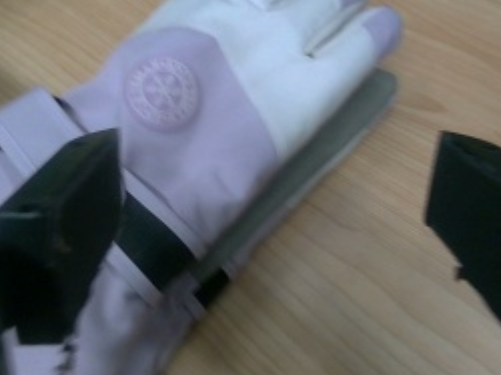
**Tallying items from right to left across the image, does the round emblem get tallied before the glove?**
No

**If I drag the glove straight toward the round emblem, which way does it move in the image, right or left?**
Left

